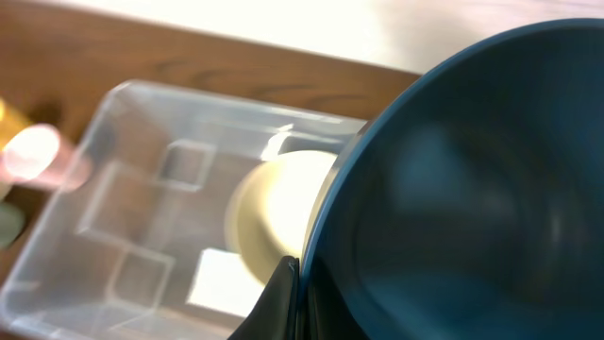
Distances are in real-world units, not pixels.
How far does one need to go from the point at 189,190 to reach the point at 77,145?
22.3 cm

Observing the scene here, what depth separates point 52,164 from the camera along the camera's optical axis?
40.2cm

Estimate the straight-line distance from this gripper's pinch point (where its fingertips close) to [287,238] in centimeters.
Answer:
32.1

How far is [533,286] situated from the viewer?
14.7 cm

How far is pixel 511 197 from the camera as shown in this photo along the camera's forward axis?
0.477 ft

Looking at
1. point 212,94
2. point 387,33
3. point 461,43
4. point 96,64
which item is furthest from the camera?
point 96,64

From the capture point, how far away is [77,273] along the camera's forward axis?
1.179 ft

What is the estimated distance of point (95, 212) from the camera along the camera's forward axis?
365 mm

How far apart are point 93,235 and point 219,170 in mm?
179

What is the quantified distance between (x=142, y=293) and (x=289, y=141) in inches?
11.33

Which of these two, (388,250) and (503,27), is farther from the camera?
(503,27)

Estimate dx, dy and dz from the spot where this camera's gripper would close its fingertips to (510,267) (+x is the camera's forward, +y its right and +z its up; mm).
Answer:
(51, 102, -13)

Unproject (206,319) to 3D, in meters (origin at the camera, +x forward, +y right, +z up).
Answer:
(0.393, -0.120, -0.195)

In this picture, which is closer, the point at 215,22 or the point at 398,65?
the point at 398,65

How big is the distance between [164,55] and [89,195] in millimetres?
319

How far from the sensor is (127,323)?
15.75 inches

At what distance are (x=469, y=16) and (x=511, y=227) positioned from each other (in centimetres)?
31.7

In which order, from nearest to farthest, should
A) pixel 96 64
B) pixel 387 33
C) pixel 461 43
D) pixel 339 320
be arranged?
pixel 339 320 < pixel 461 43 < pixel 387 33 < pixel 96 64

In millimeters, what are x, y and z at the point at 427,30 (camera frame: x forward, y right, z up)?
(400, 168, 181)

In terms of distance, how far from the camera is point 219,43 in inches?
22.07

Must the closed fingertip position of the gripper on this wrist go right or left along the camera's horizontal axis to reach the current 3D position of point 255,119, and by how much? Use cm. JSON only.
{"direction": "left", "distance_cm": 5.1}

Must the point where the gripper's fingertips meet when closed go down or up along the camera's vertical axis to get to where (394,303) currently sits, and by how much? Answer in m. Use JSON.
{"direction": "down", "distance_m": 0.025}

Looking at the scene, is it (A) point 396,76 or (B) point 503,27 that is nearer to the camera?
(B) point 503,27

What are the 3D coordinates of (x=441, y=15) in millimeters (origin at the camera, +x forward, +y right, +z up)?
(373, 174, 188)

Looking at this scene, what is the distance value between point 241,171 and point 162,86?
228mm

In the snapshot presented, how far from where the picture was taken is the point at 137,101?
0.385 metres

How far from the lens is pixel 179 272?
0.418 meters
